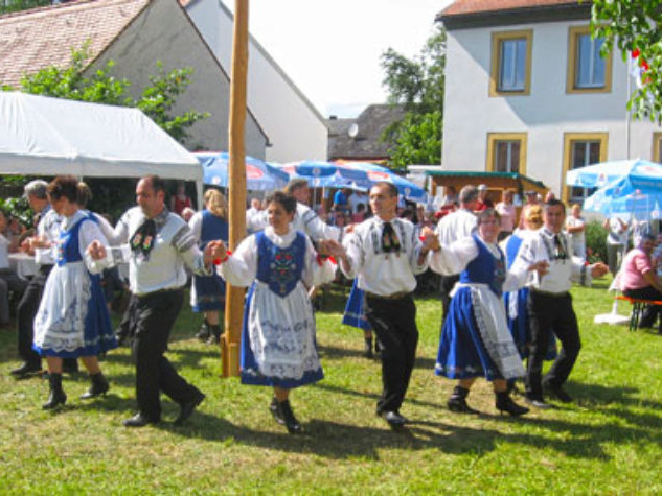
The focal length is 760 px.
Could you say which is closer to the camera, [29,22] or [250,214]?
[250,214]

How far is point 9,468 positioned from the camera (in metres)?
4.62

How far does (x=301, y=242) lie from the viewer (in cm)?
533

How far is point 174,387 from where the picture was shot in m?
5.53

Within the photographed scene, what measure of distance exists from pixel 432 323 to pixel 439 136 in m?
26.8

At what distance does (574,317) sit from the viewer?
21.1 feet

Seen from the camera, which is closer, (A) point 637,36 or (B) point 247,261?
(B) point 247,261

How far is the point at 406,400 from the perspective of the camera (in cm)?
647

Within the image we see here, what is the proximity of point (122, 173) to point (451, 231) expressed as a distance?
18.4 feet

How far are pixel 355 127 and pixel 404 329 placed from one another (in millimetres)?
44503

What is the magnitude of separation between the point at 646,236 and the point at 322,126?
28782 millimetres

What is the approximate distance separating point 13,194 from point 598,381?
498 inches

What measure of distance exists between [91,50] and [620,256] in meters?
13.7

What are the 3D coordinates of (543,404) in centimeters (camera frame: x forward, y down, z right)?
(632, 130, 176)

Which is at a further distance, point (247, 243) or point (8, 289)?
point (8, 289)

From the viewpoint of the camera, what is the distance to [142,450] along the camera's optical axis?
16.4 ft

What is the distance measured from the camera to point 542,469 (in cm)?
488

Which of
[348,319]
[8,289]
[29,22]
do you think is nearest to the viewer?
[348,319]

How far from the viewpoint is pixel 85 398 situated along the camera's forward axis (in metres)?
6.13

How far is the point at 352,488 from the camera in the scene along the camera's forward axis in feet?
14.7

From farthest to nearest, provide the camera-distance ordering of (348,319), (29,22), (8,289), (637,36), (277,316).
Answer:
(29,22), (8,289), (348,319), (637,36), (277,316)

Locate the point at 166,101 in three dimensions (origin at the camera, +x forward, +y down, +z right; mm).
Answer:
(18439, -3571, -4005)

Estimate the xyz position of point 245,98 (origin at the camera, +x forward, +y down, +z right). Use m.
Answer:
(6.74, -1.33, -0.76)
